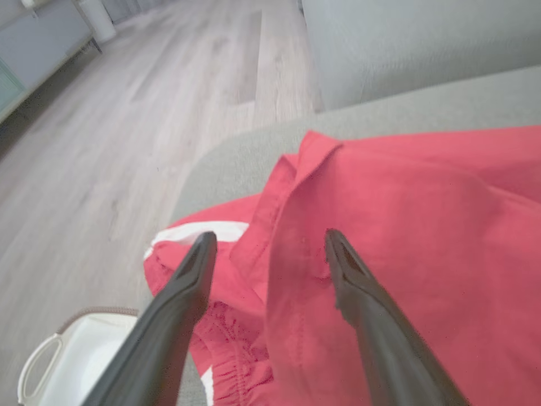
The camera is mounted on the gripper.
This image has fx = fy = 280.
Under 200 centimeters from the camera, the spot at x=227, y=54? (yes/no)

yes

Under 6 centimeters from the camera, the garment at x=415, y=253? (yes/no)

no

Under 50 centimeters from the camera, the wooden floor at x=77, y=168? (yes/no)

no

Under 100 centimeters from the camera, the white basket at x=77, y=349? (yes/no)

yes

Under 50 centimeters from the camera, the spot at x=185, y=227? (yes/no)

yes

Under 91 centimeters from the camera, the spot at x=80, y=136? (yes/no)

no

